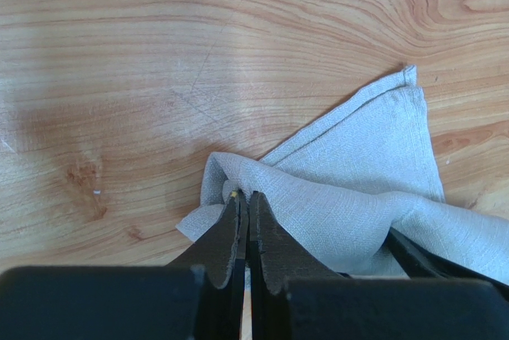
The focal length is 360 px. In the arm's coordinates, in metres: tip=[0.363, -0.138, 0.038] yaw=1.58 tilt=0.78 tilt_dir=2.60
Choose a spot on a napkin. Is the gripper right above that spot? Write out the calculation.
Napkin: at (366, 169)
Spot straight below the gripper: (223, 183)
Error right in the picture ≈ 0.095 m
Error up in the picture ≈ -0.004 m
Picture right, in the arm's axes = (cos(yaw), sin(yaw)) = (cos(1.58), sin(1.58)) = (-0.009, 1.000)
Picture up, in the arm's axes = (-sin(yaw), cos(yaw)) = (-1.000, -0.009)
Move = error right × picture right + error up × picture up = 0.095 × (-0.009, 1.000) + (-0.004) × (-1.000, -0.009) = (0.003, 0.095) m
Goal = tip + move = (0.363, -0.138) + (0.003, 0.095) = (0.366, -0.043) m
Length of the move = √(0.003² + 0.095²) = 0.095 m
Lined up (within 0.02 m)? 0.095 ≥ 0.02, so no
